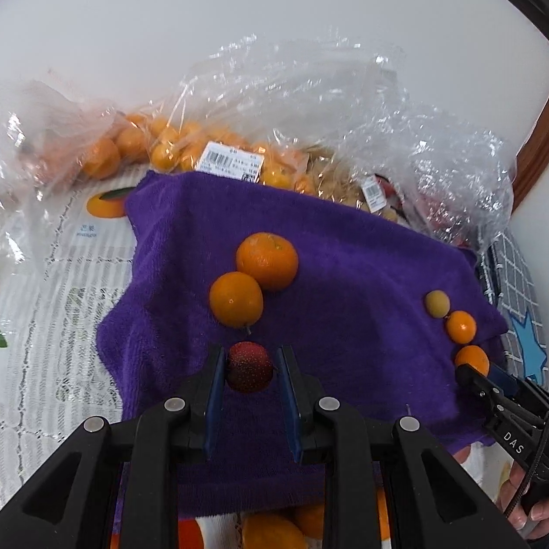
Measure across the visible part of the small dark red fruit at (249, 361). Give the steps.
Real size: about 2.3 cm
Edges: (249, 341), (249, 392)
Apparent size = 392 - 341 = 51 px
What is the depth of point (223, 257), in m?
0.19
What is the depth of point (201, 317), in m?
0.16
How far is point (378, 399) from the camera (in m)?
0.16
